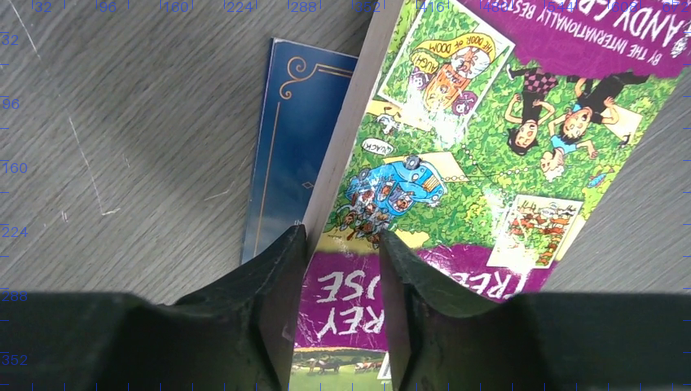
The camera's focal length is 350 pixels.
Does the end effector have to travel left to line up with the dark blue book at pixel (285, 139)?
yep
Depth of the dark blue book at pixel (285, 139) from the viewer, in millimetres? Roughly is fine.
about 151 mm
